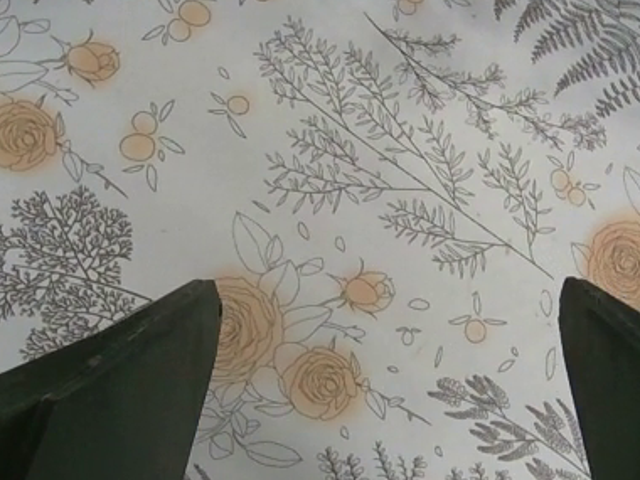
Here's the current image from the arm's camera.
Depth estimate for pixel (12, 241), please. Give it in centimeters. Approximately 25.2 centimeters.
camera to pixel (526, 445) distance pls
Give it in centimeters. Looks like 25.9 centimeters.
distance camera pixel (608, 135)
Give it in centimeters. It's about 28.5 centimeters away.
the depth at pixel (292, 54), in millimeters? About 275 millimeters.
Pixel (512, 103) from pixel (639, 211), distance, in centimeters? Straight line: 7.4 centimeters.
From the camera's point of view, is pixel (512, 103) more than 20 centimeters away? yes
